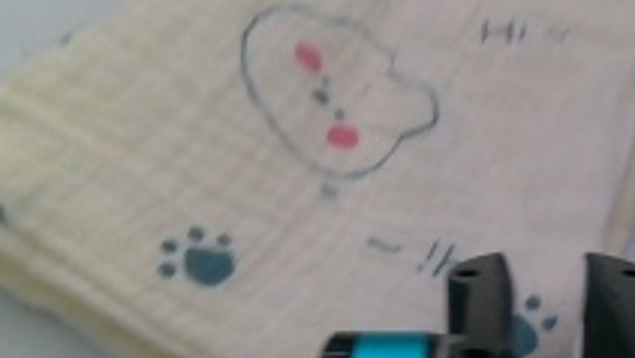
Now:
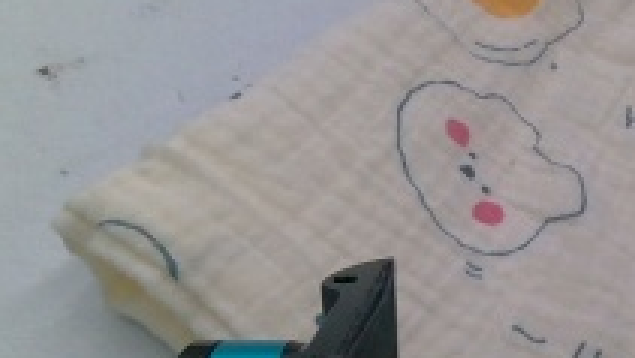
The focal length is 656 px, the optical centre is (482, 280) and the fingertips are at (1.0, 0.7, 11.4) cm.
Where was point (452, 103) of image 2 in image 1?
[301, 28]
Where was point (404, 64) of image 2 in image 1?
out of view
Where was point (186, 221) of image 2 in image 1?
[12, 164]
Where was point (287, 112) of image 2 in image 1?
[120, 49]
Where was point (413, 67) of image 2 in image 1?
out of view
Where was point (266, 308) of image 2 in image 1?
[104, 239]
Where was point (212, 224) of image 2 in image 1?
[41, 165]
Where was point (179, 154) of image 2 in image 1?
[2, 100]
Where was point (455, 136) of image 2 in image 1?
[306, 62]
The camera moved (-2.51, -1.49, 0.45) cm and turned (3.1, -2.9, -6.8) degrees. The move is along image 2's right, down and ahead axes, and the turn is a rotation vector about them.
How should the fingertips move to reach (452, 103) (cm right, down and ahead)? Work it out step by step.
Match in image 1: (301, 28)
Lens distortion: small
Without the rotation = (301, 28) rotated by (-3.1, 2.9, 6.8) degrees = (367, 53)
Parallax in x = 367 − 452 = -85 px
Pixels from centre = 367 − 482 = -115 px
Depth = (focal length × move right − pixels from centre × move ahead) / parallax = (656 × (-2.51) − (-115) × 0.45) / (-85) = (-1646.56 − (-51.75)) / (-85) = -1594.81 / (-85) = 18.8 cm
Right of the camera = (x − centre x) × depth / focal length = (452 − 482) × 18.8 / 656 = -0.9 cm
Down from the camera = (y − centre y) × depth / focal length = (103 − 280) × 18.8 / 656 = -5.1 cm
From the fingertips = (right, down, depth) − fingertips = (-0.9, -5.1, 18.8) − (1.0, 0.7, 11.4) = (-1.9, -5.8, 7.4) cm
Between the fingers? no
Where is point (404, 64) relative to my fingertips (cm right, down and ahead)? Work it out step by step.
Match in image 1: out of view, so can't triangulate
Estimated depth ≈ 18.1 cm
Right of the camera = (x − centre x) × depth / focal length = (404 − 482) × 18.1 / 656 = -2.2 cm
Down from the camera = (y − centre y) × depth / focal length = (64 − 280) × 18.1 / 656 = -6.0 cm
From the fingertips = (right, down, depth) − fingertips = (-2.2, -6.0, 18.1) − (1.0, 0.7, 11.4) = (-3.2, -6.7, 6.7) cm
Between the fingers? no
